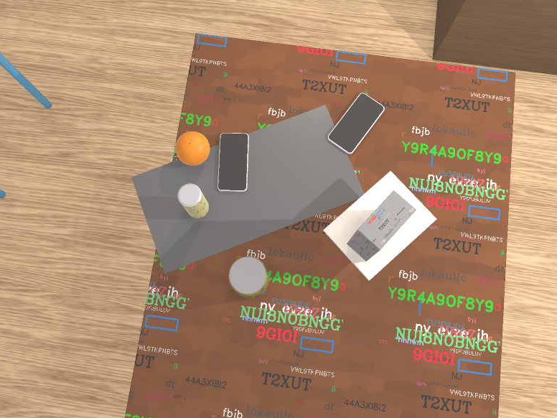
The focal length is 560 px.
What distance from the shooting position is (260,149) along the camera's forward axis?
1379mm

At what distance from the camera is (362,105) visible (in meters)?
1.394

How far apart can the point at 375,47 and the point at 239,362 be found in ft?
4.681

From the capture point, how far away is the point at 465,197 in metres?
1.352

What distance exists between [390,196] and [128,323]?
1.239 metres

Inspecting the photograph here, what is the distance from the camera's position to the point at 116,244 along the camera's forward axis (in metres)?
2.027

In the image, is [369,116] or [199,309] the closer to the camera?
[199,309]

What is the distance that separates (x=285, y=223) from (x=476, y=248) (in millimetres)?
458

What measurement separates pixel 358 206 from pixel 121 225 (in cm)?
109.5

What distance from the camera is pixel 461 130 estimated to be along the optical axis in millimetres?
1389

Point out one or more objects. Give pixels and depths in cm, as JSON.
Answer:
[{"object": "phone", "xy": [355, 123], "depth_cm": 138.4}, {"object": "jar", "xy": [248, 277], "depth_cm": 120.1}, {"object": "box", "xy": [381, 225], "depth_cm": 106.1}]

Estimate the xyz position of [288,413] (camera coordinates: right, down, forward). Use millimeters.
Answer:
(23, 458, 1248)

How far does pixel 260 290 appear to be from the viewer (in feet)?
3.980

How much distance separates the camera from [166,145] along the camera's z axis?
2107mm

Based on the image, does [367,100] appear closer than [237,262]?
No

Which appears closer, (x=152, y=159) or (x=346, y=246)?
(x=346, y=246)

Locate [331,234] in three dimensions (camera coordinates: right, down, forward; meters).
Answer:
(0.117, 0.057, 1.238)

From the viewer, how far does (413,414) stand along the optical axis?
124.6 centimetres
